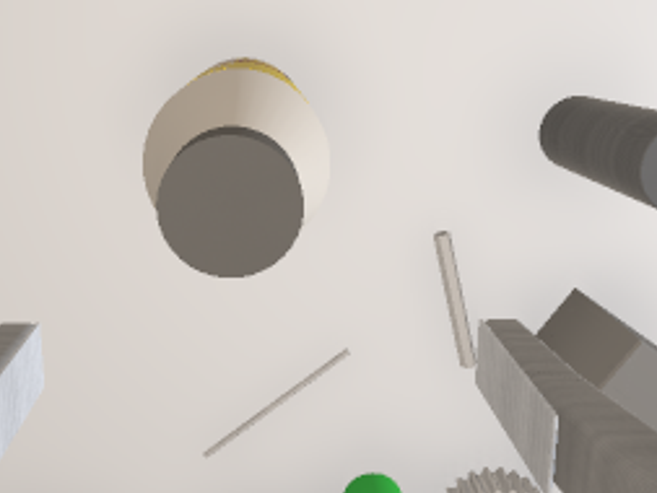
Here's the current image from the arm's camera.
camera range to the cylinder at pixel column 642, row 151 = 21.0 centimeters
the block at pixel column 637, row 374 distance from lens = 26.0 centimeters
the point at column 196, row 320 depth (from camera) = 29.0 centimeters
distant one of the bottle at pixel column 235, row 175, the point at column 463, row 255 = The point at column 463, row 255
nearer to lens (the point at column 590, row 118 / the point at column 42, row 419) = The point at column 590, row 118
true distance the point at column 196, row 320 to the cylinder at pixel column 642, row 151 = 18.5 centimeters
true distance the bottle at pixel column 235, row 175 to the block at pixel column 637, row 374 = 19.3 centimeters
